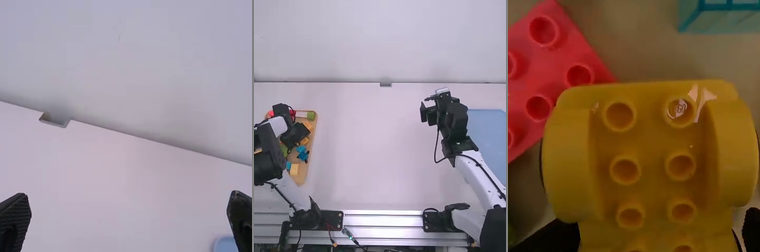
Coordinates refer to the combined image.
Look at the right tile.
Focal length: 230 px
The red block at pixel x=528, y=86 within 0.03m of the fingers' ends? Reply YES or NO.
NO
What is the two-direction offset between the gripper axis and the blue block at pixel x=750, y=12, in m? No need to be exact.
For the TCP to aim directly at the blue block at pixel x=750, y=12, the required in-plane correction is 0.02m right and 0.08m up.
